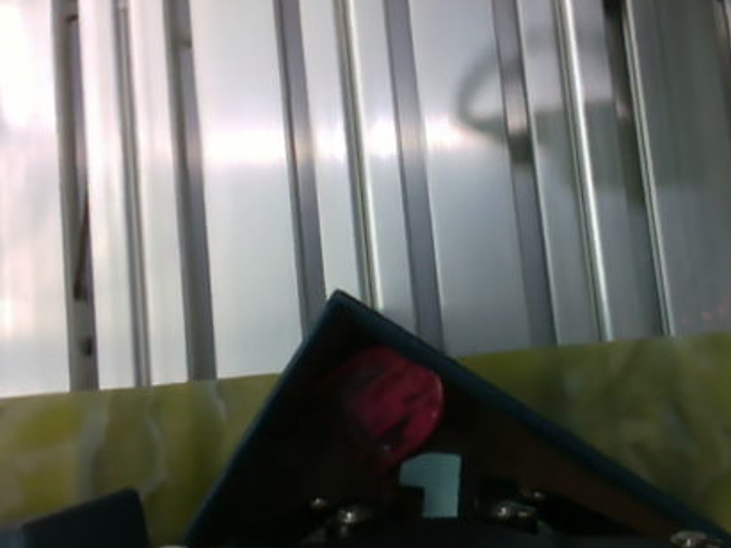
Question: What's the spatial distance between the surface at (20, 452) and the surface at (530, 303)? Answer in m.
Answer: around 0.181 metres

Question: Depth estimate for the surface at (84, 216), please. Answer in m.
Answer: around 0.297 metres

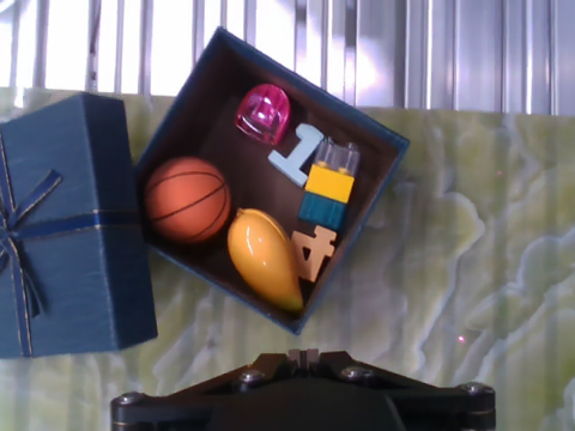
Question: What's the spatial distance between the surface at (394, 340) and the surface at (381, 258)? Answer in m.
Answer: around 0.064 metres

Question: Depth estimate for the surface at (271, 303), please. Answer in m.
Answer: around 0.395 metres

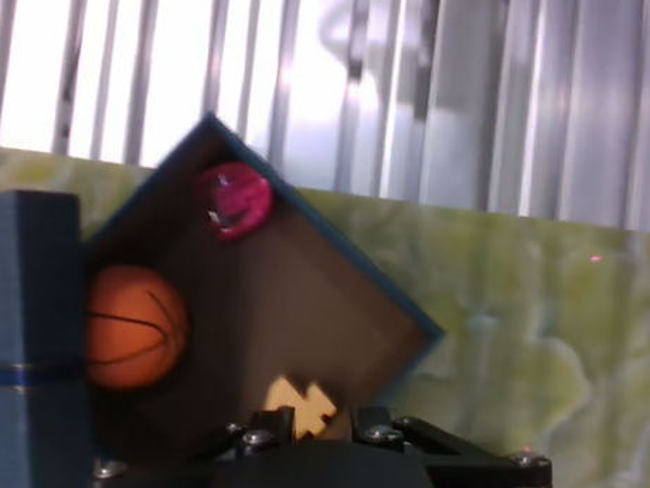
Question: What's the spatial distance between the surface at (302, 231) and the surface at (67, 437)? Answer in m.
Answer: around 0.153 metres

Question: Depth estimate for the surface at (99, 346), please. Answer in m.
Answer: around 0.289 metres

